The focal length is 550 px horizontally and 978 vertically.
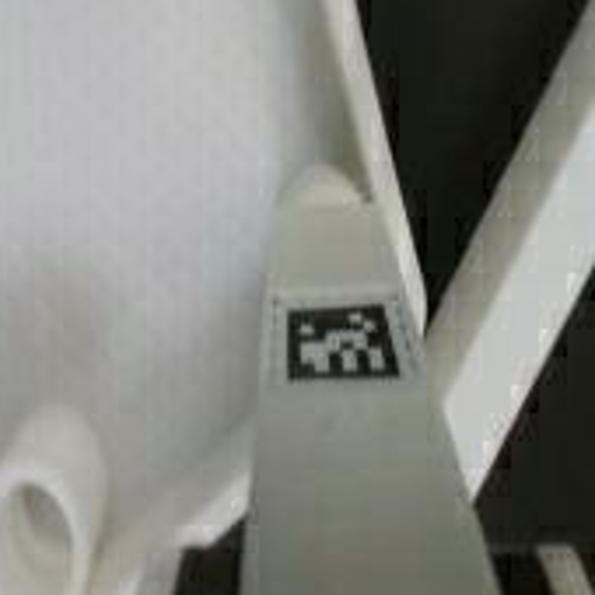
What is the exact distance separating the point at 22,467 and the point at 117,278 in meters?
0.04

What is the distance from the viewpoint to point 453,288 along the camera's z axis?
0.633 ft

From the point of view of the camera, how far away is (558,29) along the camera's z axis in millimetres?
184

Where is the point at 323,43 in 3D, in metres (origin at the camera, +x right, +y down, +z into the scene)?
(0.008, -0.046, 0.178)

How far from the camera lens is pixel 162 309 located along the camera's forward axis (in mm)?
189

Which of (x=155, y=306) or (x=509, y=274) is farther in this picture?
(x=155, y=306)

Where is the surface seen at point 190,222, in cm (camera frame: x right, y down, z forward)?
(-3.5, -1.4, 18.5)

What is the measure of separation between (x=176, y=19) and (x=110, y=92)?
0.081 feet

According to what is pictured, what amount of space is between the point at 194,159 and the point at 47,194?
47mm

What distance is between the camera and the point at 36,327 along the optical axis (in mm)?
188

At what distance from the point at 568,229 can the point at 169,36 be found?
128 millimetres

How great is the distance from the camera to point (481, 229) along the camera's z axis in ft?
0.62

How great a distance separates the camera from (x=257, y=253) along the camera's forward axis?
18.8 cm

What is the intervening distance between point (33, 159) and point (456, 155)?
0.455 feet

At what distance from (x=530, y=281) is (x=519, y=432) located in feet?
0.17

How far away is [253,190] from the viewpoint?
0.18 metres

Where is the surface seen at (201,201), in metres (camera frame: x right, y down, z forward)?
(-0.032, -0.018, 0.184)

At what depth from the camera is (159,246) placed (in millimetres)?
185

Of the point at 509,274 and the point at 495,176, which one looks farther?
the point at 495,176

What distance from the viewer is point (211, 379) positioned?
0.635 feet

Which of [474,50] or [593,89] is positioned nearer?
[593,89]
